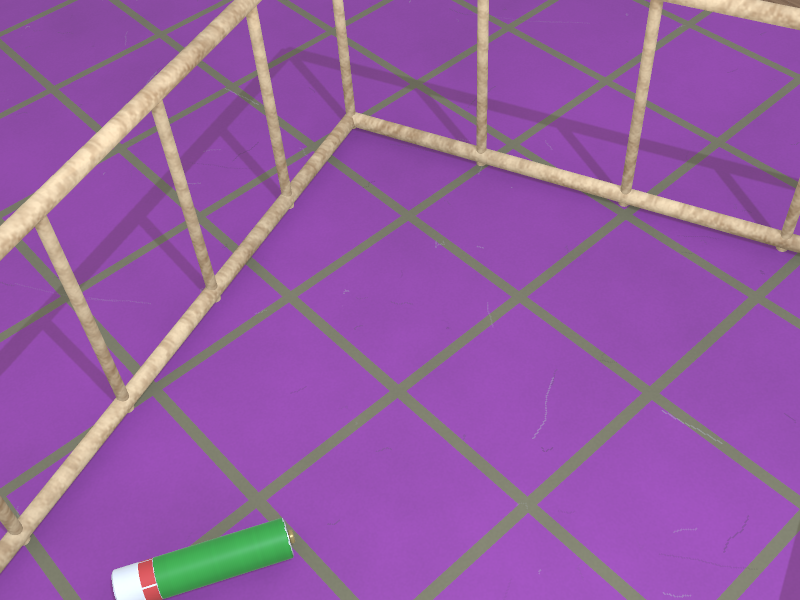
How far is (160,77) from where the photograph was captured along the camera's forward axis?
0.821 ft

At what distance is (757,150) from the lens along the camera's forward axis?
0.34m

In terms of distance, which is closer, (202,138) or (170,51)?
(202,138)

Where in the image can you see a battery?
[204,563]

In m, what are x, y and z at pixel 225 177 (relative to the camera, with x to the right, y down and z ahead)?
(-0.062, -0.044, 0.349)

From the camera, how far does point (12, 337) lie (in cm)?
30.6

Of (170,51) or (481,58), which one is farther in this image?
(170,51)

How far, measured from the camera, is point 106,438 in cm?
27.6

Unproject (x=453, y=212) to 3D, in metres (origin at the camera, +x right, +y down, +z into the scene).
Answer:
(0.018, -0.030, 0.331)

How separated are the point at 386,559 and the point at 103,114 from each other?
21.7 cm

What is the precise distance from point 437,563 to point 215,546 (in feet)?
0.18

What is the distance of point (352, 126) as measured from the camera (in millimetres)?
358

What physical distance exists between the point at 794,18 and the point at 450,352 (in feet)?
0.43

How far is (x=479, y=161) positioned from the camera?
34.3 centimetres

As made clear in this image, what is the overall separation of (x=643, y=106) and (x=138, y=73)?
0.20m

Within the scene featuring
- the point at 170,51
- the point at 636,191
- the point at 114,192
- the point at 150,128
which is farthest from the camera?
the point at 170,51

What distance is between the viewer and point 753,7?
0.845 ft

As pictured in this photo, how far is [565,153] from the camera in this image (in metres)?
0.35
